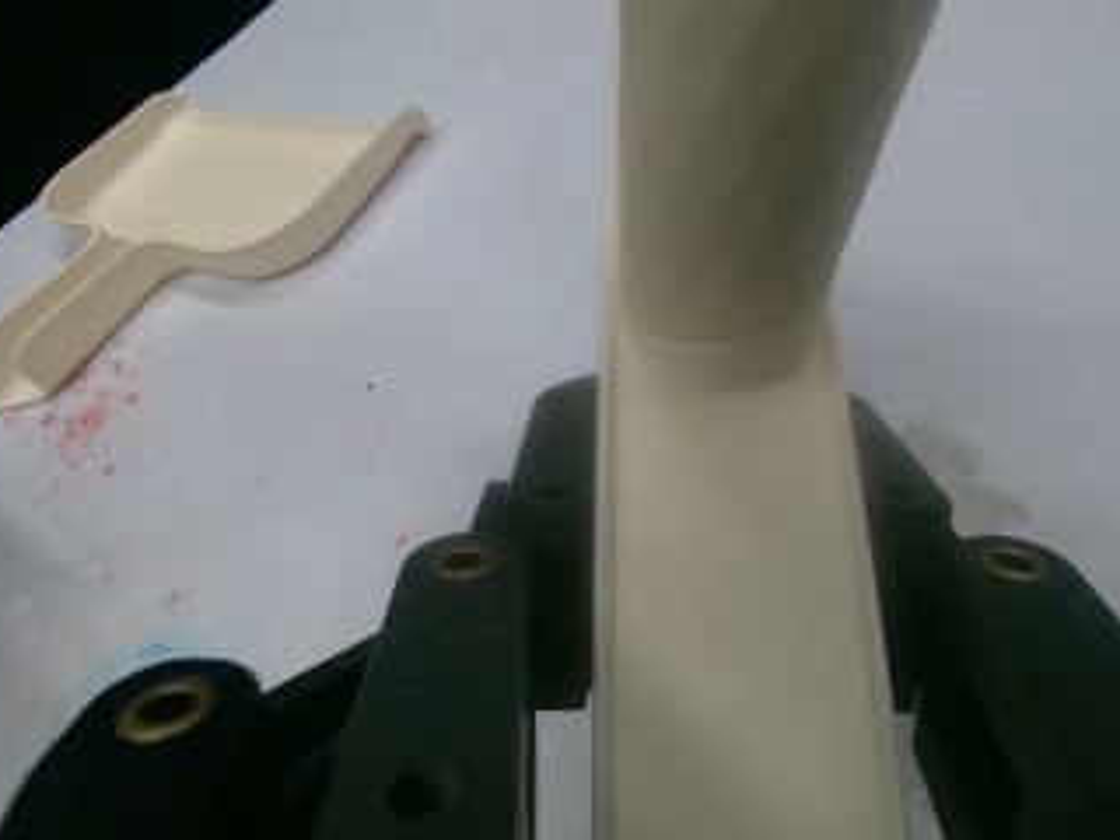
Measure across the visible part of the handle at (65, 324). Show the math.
Actual span ≈ 3.2 cm
Edges: (35, 294), (92, 351)
Apparent span = √((92 − 35)² + (351 − 294)²) = 81 px
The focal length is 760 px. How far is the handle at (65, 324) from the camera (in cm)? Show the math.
Depth = focal length × actual span / apparent span = 760 × 3.2 / 81 = 30.0 cm
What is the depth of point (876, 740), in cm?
6.8
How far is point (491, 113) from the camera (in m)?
0.329
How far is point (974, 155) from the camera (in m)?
0.243
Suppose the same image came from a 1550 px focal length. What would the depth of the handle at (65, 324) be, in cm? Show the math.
Depth = focal length × actual span / apparent span = 1550 × 3.2 / 81 = 61.2 cm
